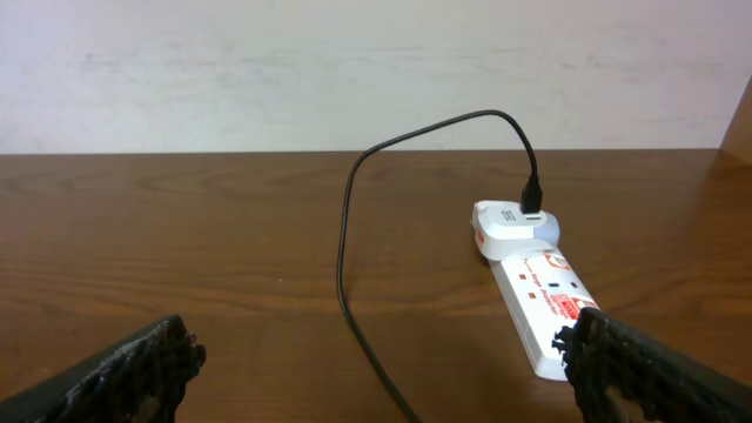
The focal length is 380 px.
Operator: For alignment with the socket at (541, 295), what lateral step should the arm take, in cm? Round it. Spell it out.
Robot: Thirteen centimetres to the right
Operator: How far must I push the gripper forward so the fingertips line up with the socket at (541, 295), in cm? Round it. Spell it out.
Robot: Seventeen centimetres
